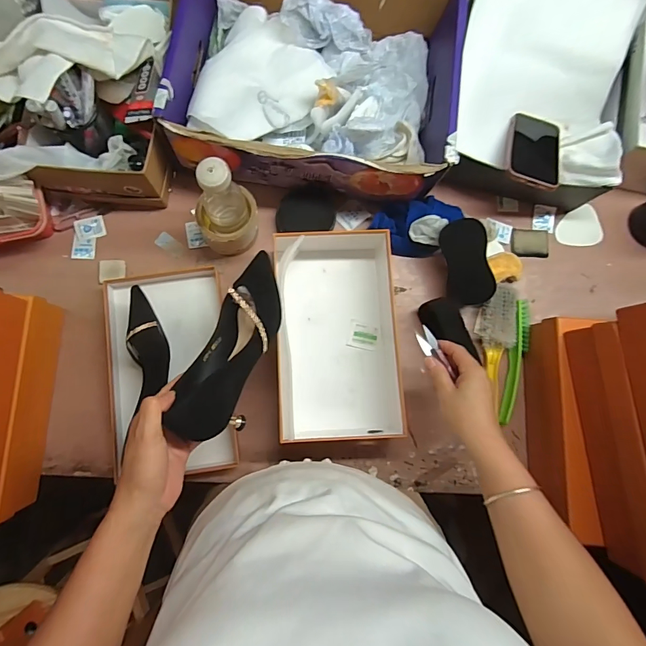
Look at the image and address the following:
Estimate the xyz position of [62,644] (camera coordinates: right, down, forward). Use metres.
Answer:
(-0.200, 0.243, 0.311)

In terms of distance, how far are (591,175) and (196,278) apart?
600mm

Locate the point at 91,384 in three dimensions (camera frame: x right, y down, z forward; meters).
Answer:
(-0.357, 0.092, 0.602)

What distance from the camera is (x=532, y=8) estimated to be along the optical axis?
24.76 inches

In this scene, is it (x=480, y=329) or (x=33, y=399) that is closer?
(x=33, y=399)

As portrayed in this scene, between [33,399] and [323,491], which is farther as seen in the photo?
[33,399]

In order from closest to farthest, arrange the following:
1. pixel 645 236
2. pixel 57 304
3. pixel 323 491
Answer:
pixel 323 491 → pixel 57 304 → pixel 645 236

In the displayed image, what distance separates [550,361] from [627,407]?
0.383ft

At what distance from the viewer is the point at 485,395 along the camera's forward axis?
483 millimetres

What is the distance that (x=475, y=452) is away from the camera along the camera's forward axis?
47.0 centimetres

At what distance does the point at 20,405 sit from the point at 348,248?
20.28 inches

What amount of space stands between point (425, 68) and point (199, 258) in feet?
1.60

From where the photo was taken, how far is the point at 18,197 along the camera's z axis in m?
0.53

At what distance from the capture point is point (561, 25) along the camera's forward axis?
2.079ft

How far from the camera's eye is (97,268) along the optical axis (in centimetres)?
61.9

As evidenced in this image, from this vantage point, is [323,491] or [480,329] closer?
[323,491]

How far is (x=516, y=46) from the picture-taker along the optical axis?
649mm

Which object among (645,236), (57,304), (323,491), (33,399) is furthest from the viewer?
(645,236)

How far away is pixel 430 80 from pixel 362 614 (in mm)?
694

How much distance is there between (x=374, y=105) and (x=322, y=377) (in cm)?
43.9

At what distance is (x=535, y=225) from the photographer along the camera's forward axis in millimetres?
701

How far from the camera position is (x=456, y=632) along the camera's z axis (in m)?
0.25

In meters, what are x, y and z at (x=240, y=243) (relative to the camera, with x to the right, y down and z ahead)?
(-0.134, -0.129, 0.628)
